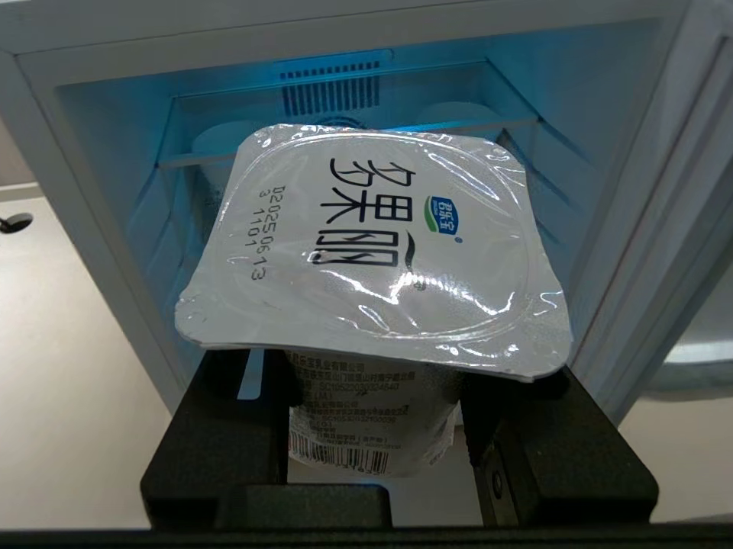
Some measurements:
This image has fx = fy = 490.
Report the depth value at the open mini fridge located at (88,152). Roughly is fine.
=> 10 inches.
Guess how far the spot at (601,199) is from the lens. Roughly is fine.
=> 13 inches.
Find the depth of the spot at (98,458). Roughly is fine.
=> 21 inches.
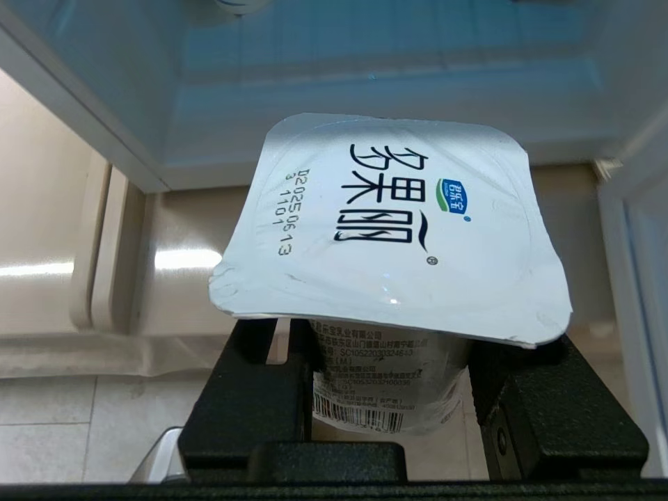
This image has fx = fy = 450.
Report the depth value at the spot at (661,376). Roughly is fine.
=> 10 inches.
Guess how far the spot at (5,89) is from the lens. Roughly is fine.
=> 16 inches.
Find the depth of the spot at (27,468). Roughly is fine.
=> 48 inches.
